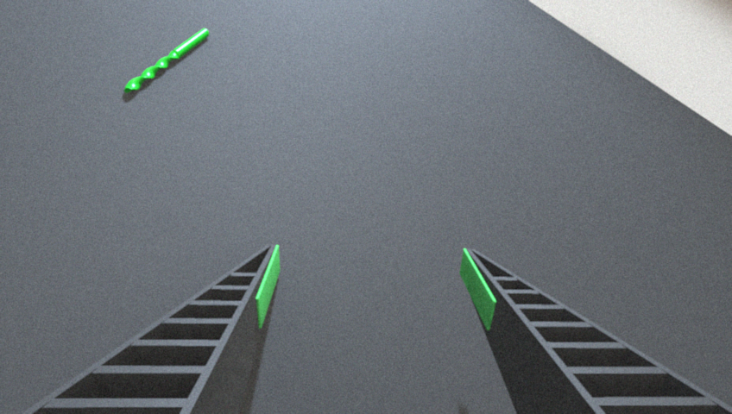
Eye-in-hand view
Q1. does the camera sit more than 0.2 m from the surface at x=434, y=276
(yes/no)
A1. no

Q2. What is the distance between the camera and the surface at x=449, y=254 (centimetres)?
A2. approx. 18.3 cm

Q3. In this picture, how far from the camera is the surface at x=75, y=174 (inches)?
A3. approx. 5.0 in

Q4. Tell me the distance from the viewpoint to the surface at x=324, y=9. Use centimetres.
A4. approx. 29.6 cm

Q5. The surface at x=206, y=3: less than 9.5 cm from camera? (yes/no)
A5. no

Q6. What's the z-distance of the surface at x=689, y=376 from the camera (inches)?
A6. approx. 8.1 in

